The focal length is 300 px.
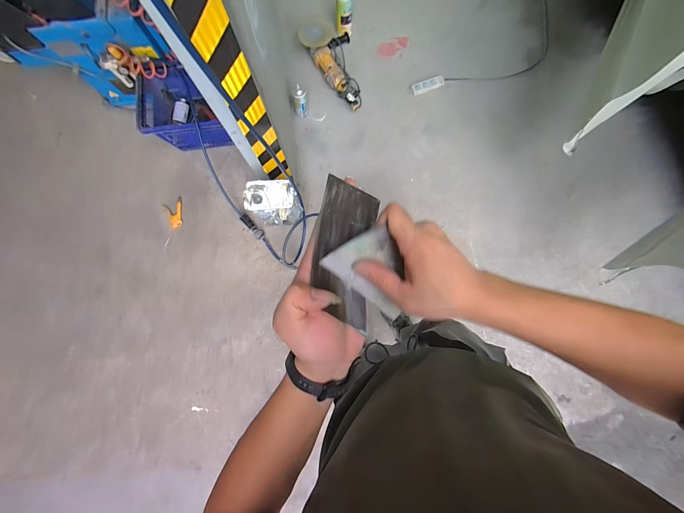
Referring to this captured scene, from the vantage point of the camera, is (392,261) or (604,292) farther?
(604,292)

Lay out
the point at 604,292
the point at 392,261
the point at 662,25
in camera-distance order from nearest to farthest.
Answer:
the point at 392,261, the point at 662,25, the point at 604,292

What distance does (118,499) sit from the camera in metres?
1.148

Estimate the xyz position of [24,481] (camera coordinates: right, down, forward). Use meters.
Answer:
(-1.159, 0.822, 1.082)

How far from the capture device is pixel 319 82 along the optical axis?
151.8 centimetres

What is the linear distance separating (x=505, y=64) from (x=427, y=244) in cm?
182.5

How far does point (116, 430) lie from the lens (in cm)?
117.9

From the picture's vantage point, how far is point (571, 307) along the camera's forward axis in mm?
266

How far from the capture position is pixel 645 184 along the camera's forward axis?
1.398m

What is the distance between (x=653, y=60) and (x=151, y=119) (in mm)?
1792

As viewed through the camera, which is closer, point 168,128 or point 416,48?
point 168,128

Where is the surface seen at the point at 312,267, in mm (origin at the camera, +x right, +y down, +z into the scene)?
(-27, 10, 269)

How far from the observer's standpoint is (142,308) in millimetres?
1297

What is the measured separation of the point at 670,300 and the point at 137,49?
2463mm

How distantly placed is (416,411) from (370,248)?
17.5 cm

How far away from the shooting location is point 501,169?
147.0cm

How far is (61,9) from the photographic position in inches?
41.24

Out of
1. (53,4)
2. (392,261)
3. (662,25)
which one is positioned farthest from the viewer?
(53,4)

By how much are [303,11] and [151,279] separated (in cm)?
157.5

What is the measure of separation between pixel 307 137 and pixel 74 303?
4.257ft

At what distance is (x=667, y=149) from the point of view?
1.337 metres

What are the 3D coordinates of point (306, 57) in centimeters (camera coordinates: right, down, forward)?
(-18.1, -101.4, 150.7)

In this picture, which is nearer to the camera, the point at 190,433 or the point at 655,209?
the point at 190,433
